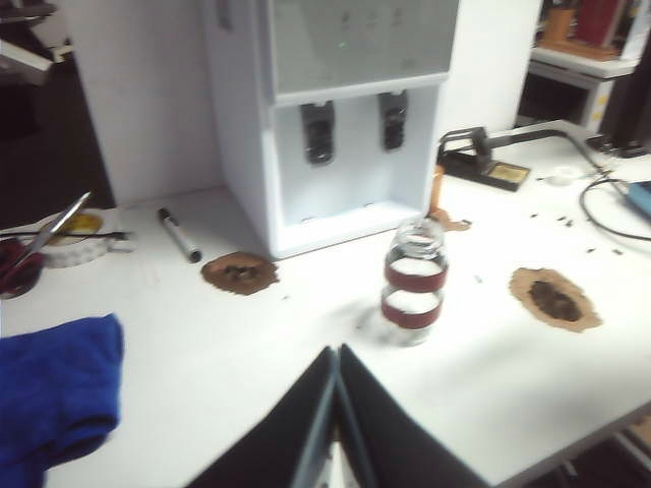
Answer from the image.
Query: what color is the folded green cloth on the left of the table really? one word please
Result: blue
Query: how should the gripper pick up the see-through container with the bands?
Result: grip its sides gently, keep it upright
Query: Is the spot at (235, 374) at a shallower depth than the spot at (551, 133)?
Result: Yes
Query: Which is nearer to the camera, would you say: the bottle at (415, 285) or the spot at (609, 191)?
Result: The bottle at (415, 285)
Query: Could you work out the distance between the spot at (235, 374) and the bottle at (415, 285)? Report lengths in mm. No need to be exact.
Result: 210 mm
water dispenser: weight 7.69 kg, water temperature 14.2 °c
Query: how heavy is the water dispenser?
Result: 7.69 kg
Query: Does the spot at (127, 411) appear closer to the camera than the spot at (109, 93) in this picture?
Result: Yes
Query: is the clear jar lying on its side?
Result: no, it's upright
